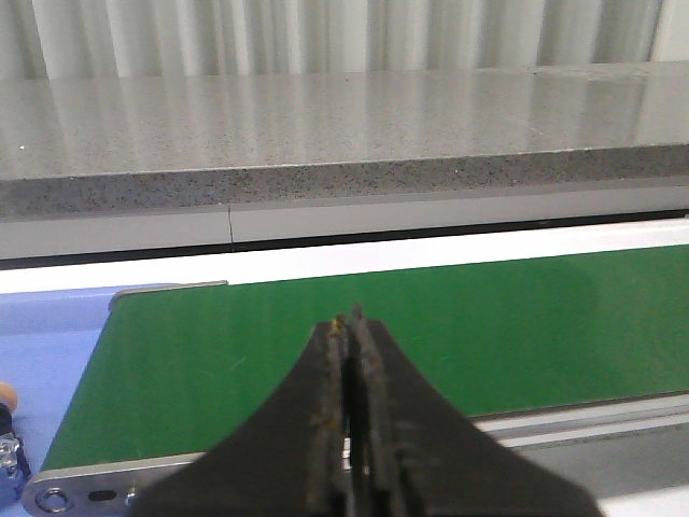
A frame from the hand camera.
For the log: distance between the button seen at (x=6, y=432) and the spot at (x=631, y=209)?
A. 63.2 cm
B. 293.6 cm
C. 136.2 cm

A.

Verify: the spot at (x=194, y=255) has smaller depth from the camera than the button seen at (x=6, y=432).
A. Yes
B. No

B.

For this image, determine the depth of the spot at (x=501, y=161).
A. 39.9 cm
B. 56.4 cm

B.

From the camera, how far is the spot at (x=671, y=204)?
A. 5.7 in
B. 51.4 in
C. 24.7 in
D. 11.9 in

C.

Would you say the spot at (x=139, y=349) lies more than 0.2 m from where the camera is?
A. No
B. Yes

B.

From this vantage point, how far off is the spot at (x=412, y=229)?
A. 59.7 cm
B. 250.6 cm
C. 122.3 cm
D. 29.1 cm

A.

